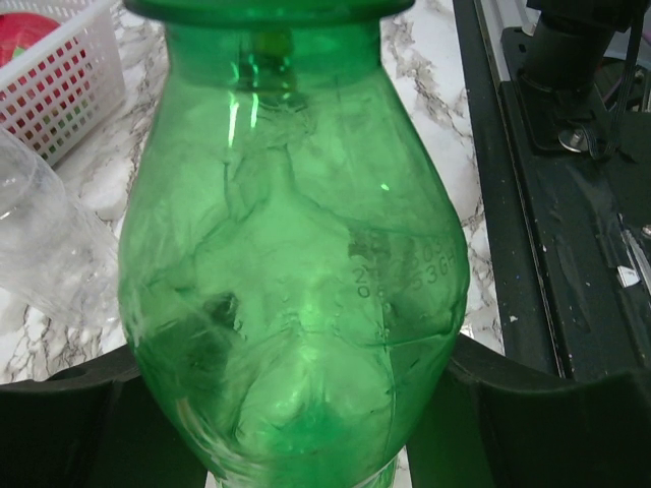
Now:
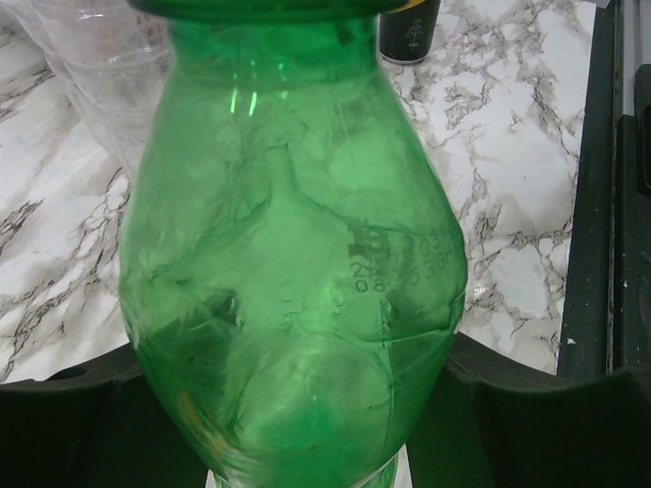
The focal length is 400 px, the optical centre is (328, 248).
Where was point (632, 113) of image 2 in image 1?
[508, 78]
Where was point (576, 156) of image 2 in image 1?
[469, 136]
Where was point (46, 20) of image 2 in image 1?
out of view
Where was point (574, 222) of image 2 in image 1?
[484, 202]
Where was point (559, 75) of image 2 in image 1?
[435, 60]
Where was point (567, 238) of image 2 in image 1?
[481, 221]
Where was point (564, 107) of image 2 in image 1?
[446, 90]
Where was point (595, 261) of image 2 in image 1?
[513, 234]
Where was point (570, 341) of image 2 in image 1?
[512, 318]
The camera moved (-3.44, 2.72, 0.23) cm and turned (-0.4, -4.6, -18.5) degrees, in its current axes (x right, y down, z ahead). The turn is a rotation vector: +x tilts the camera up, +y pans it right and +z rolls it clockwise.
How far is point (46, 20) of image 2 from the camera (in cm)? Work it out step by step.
Same point in image 1: out of view, so can't triangulate
Depth by eye ~ 17.8 cm
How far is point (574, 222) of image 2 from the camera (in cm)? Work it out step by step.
Same point in image 1: (484, 202)
Lens distortion: small
With the camera's turn undone = (484, 202) rotated by (0.4, 4.6, 18.5) degrees = (529, 257)
Parallax in x = 529 - 574 = -45 px
Pixels from centre = 529 - 328 = 201 px
Depth = (focal length * move right - pixels from centre * move ahead) / parallax = (400 * (-3.44) - 201 * 0.23) / (-45) = (-1376 - 46.23) / (-45) = -1422.23 / (-45) = 31.6 cm
